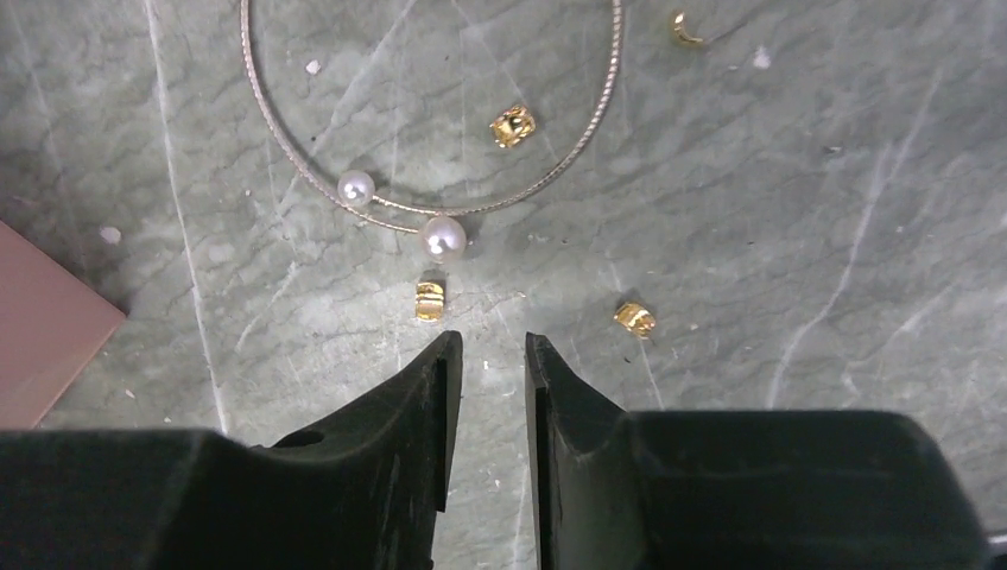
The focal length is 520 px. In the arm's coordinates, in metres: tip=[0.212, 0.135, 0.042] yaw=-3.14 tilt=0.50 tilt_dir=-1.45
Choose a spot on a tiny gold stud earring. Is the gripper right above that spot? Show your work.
Tiny gold stud earring: at (512, 127)
Where the gripper would land: (503, 297)
Offset right in the image ~ 0.003 m
Offset up in the image ~ 0.058 m
Image right, in the arm's axes = (cos(yaw), sin(yaw)) = (cos(-3.14), sin(-3.14)) = (-1.000, -0.002)
Image up, in the arm's axes = (-sin(yaw), cos(yaw)) = (0.002, -1.000)
Move = offset right * image right + offset up * image up = 0.003 * (-1.000, -0.002) + 0.058 * (0.002, -1.000) = (-0.003, -0.058) m
Target = tip + move = (0.212, 0.135) + (-0.003, -0.058) = (0.209, 0.077) m
Length of the move = sqrt((-0.003)**2 + (-0.058)**2) = 0.058 m
Lined up (within 0.02 m)? 0.058 >= 0.02, so no
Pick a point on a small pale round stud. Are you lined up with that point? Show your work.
Small pale round stud: at (442, 234)
Where the gripper would land: (503, 297)
Offset right in the image ~ -0.019 m
Offset up in the image ~ 0.026 m
Image right, in the arm's axes = (cos(yaw), sin(yaw)) = (cos(-3.14), sin(-3.14)) = (-1.000, -0.002)
Image up, in the arm's axes = (-sin(yaw), cos(yaw)) = (0.002, -1.000)
Move = offset right * image right + offset up * image up = -0.019 * (-1.000, -0.002) + 0.026 * (0.002, -1.000) = (0.019, -0.026) m
Target = tip + move = (0.212, 0.135) + (0.019, -0.026) = (0.231, 0.109) m
Length of the move = sqrt(0.019**2 + (-0.026)**2) = 0.032 m
Lined up (within 0.02 m)? 0.032 >= 0.02, so no
